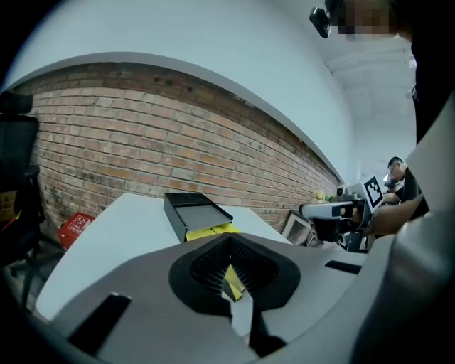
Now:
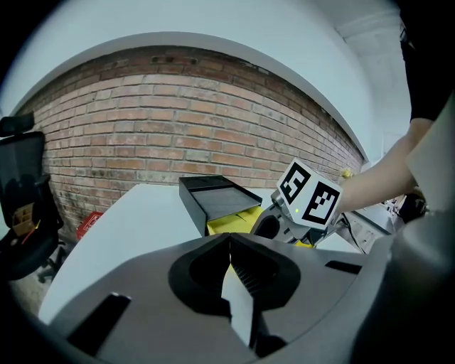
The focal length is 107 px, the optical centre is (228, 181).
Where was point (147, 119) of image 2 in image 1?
[142, 135]
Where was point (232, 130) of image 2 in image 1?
[215, 155]
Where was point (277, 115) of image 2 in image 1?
[256, 144]
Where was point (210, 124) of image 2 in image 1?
[196, 148]
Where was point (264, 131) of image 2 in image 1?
[243, 157]
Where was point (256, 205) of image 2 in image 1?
[228, 221]
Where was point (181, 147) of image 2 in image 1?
[169, 165]
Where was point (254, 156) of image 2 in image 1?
[232, 178]
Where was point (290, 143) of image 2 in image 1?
[265, 169]
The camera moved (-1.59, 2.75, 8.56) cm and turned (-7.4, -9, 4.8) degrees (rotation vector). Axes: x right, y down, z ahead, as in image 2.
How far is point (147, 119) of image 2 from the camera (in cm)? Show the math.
Same point in image 1: (142, 135)
Lens distortion: too large to triangulate
Estimated depth ≈ 37.8 cm
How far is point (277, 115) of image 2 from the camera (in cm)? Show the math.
Same point in image 1: (256, 144)
Lens distortion: too large to triangulate
Estimated depth ≈ 53.7 cm
